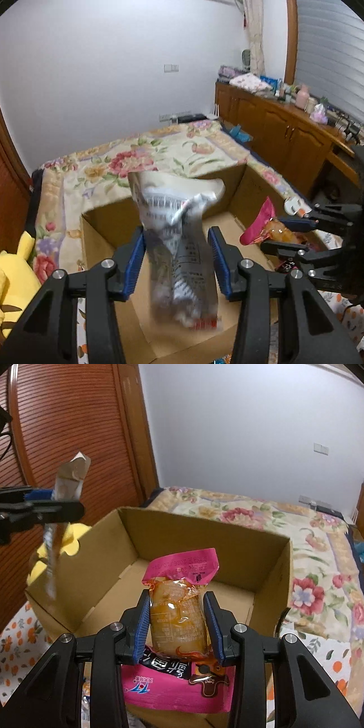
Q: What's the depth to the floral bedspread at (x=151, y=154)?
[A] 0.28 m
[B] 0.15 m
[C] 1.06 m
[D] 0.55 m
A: [C] 1.06 m
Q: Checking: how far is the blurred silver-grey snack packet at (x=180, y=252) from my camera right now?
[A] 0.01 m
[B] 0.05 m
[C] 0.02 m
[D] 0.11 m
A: [D] 0.11 m
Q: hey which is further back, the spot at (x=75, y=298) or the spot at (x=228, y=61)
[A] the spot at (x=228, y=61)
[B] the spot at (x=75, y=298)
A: [A] the spot at (x=228, y=61)
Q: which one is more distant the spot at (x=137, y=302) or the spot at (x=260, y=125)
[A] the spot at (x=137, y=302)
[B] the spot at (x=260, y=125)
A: [B] the spot at (x=260, y=125)
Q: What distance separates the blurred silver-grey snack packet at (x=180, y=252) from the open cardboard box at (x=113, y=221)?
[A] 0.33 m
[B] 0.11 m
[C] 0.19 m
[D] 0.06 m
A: [C] 0.19 m
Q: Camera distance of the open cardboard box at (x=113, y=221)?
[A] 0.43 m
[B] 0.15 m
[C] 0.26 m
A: [C] 0.26 m
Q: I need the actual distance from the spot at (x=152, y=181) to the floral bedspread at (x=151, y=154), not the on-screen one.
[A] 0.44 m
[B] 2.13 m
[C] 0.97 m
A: [C] 0.97 m
